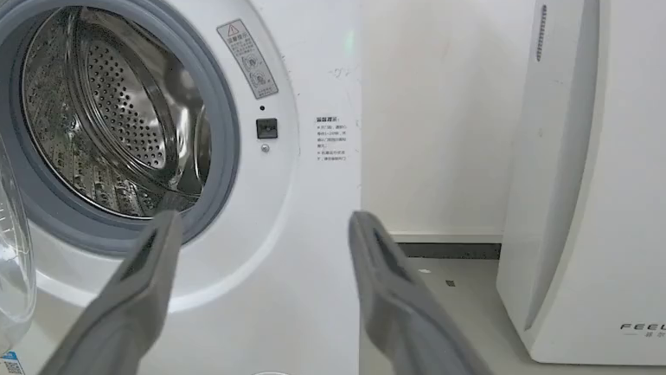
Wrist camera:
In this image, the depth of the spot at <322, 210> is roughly 18.5 in.
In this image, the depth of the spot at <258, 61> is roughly 16.8 in.
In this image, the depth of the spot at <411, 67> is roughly 36.0 in.
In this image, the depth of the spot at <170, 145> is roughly 33.5 in.
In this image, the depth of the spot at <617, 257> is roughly 26.3 in.
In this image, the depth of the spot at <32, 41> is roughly 18.6 in.
